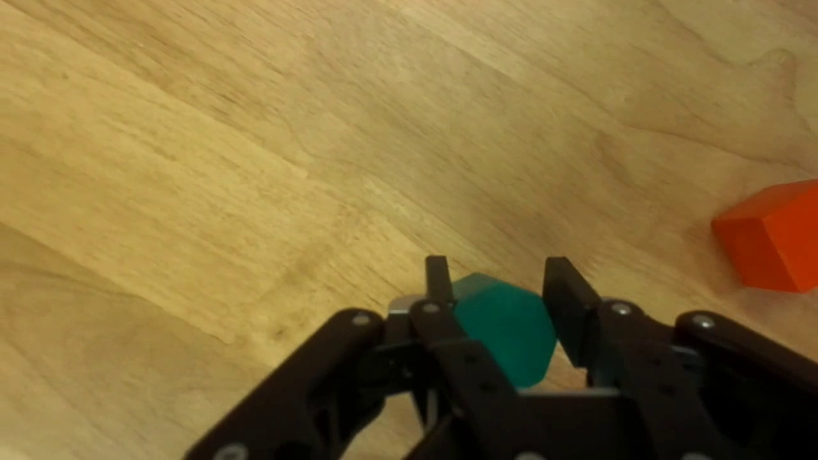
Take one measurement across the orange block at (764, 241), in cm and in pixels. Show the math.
Actual size ~ 4.1 cm
Edges: (764, 189), (764, 288)
Size in the image = 288 - 189 = 99 px
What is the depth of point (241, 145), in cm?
19.0
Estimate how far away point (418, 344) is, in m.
0.115
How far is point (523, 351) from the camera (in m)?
0.154
